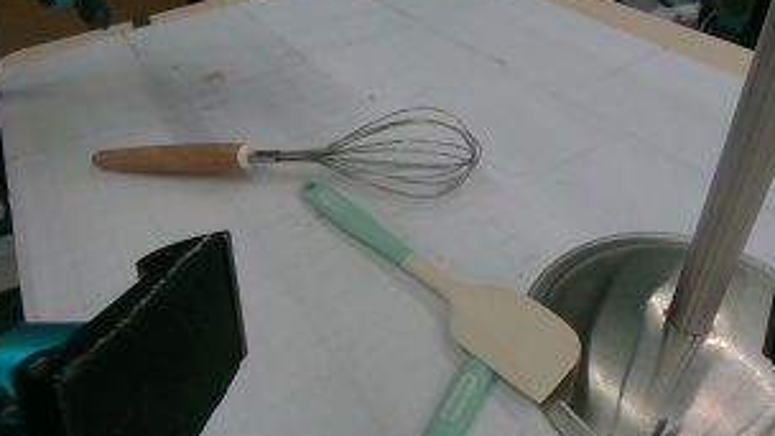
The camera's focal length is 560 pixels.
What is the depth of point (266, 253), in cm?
31.7
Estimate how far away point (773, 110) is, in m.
0.164
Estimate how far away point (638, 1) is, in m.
2.180
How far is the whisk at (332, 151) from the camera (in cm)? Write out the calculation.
Real size ≈ 26.8 cm
Edge pixels: (98, 151), (480, 151)
Size in the image = 480 - 98 = 382 px
Distance from the camera = focal length × real size / size in the image = 560 × 26.8 / 382 = 39.3 cm
